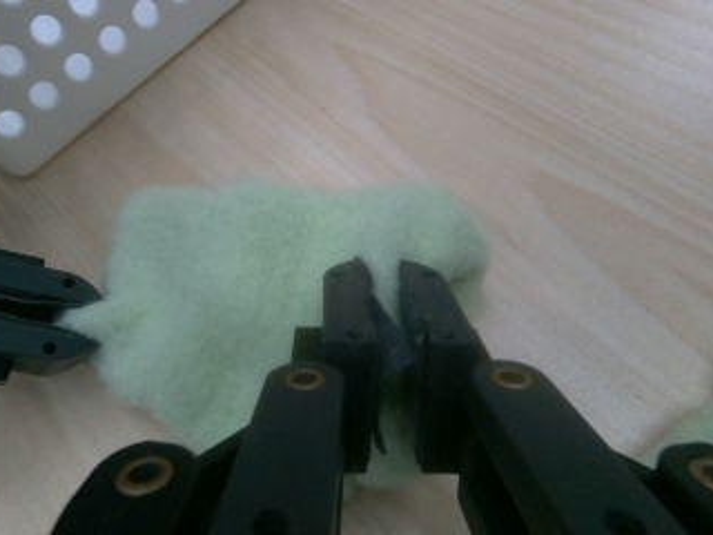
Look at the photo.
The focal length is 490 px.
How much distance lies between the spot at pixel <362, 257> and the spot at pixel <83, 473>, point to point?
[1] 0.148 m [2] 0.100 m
2
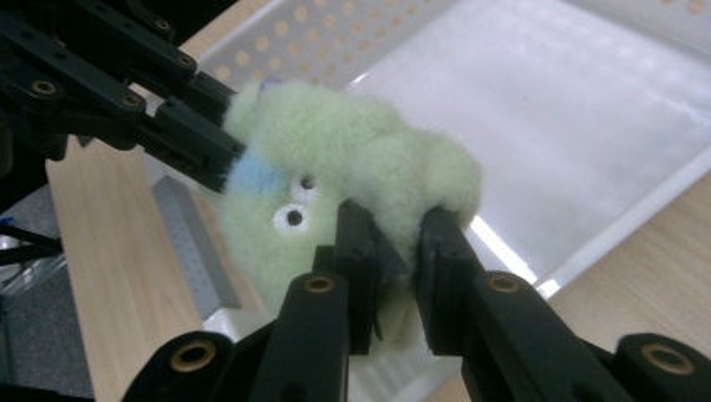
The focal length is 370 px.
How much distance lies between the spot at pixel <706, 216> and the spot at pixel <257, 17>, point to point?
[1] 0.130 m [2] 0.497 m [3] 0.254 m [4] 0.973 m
3
